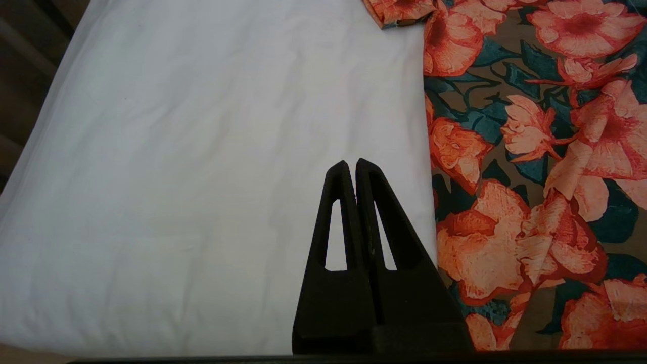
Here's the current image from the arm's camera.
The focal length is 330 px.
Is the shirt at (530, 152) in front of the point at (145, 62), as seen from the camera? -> yes
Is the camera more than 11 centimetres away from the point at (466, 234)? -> yes
